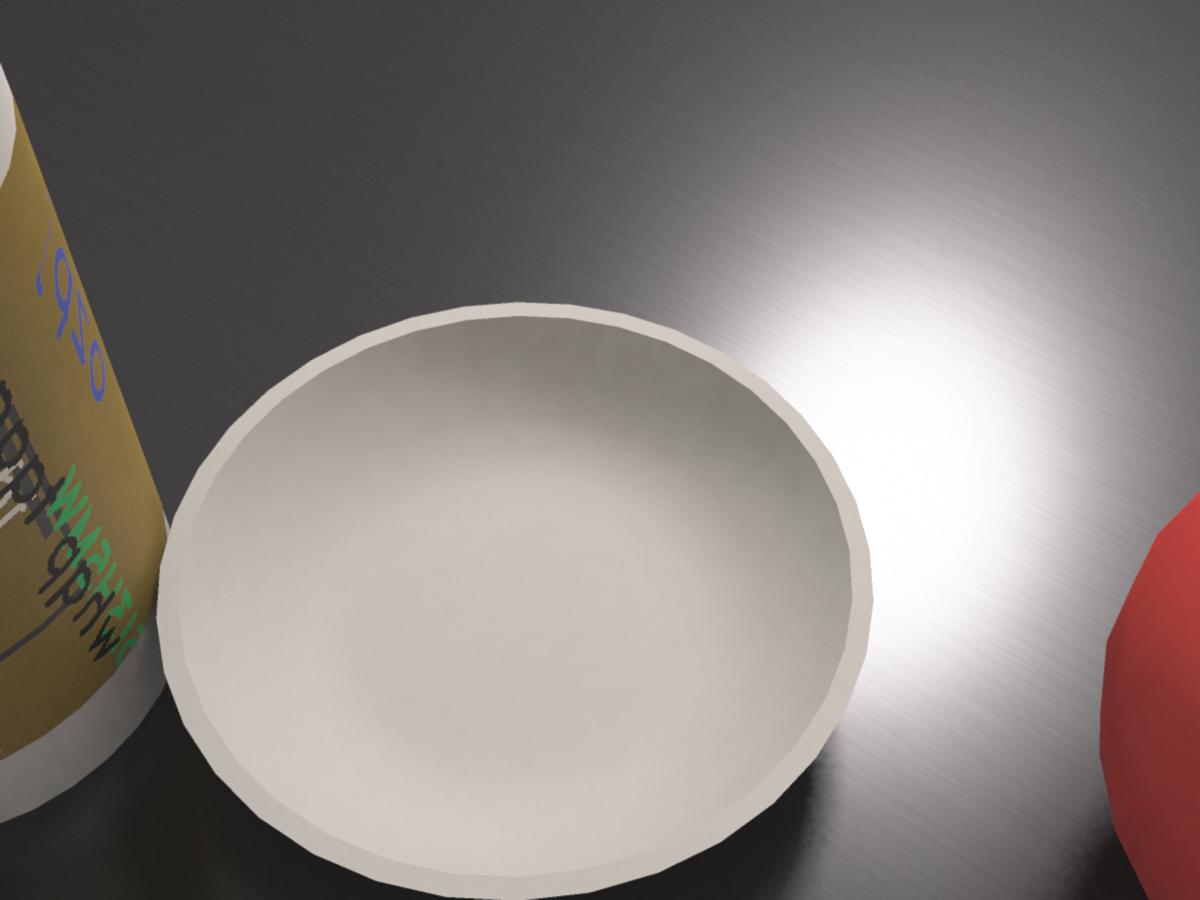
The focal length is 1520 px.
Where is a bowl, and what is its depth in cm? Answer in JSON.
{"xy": [515, 601], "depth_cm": 23.1}
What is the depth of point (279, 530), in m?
0.231
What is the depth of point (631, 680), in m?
0.222
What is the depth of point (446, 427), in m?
0.246
